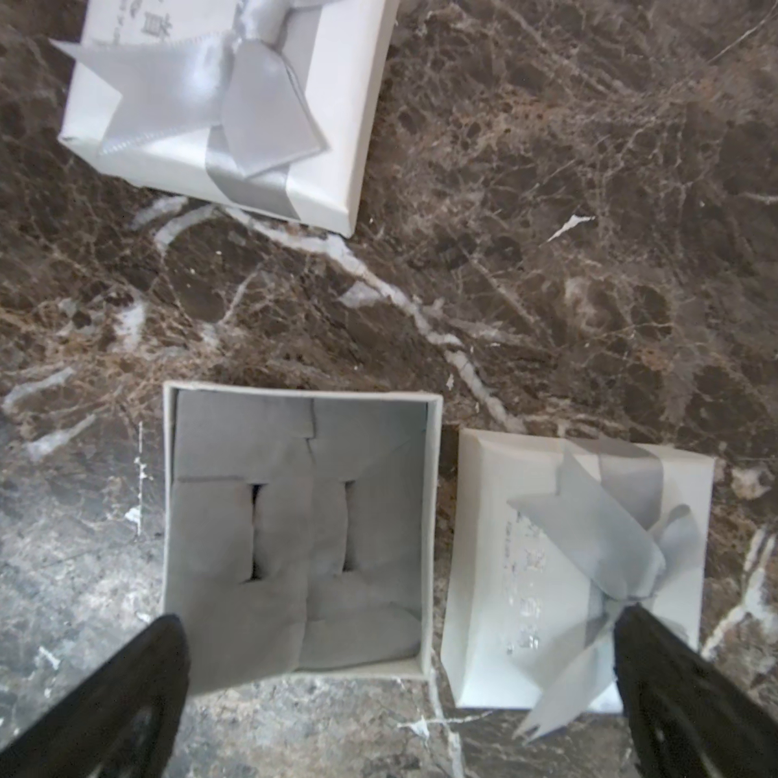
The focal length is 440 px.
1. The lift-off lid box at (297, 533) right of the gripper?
No.
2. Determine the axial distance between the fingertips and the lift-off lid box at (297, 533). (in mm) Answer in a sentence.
To be level with the lift-off lid box at (297, 533), the gripper must still advance 23 millimetres.
